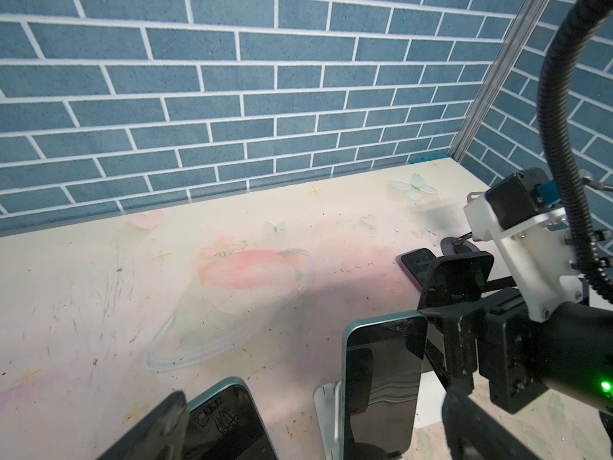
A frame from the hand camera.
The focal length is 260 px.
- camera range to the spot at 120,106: 0.420 metres
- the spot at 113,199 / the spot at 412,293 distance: 0.571 metres
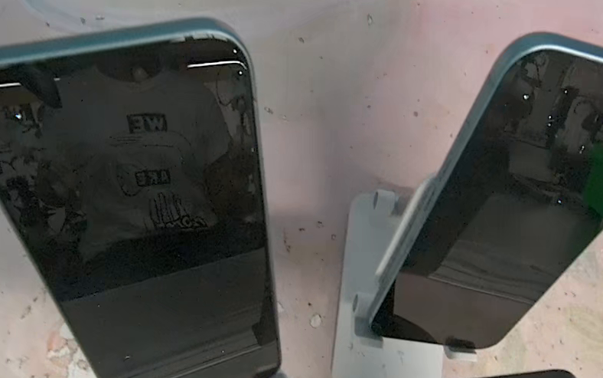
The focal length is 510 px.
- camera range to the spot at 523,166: 0.177 metres
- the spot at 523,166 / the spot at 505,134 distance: 0.016 metres
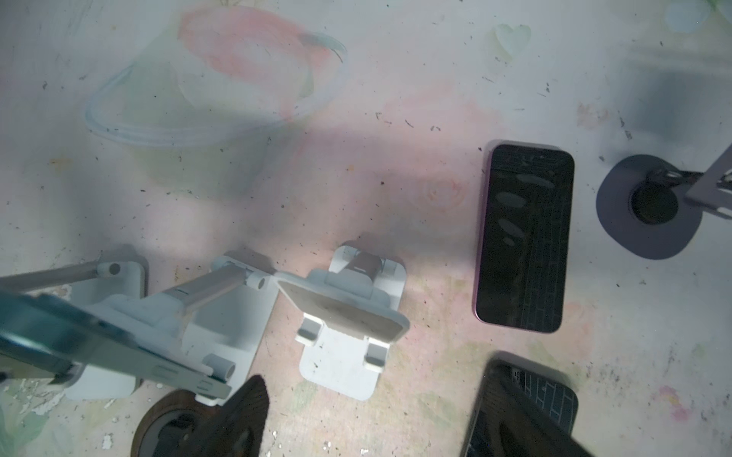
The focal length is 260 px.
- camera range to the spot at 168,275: 0.240 metres
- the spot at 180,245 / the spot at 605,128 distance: 0.407 metres
